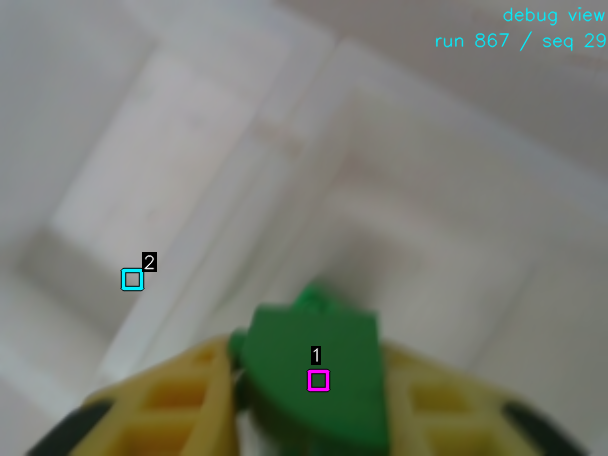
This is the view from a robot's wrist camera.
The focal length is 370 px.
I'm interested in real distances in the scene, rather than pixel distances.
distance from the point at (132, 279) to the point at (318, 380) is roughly 15.2 cm
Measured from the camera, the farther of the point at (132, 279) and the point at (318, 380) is the point at (132, 279).
